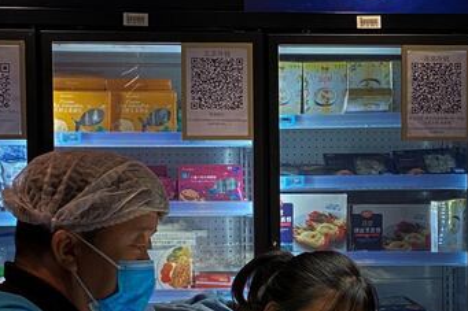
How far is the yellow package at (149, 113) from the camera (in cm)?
495.7
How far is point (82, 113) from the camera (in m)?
4.887
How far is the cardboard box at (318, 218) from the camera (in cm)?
517.2
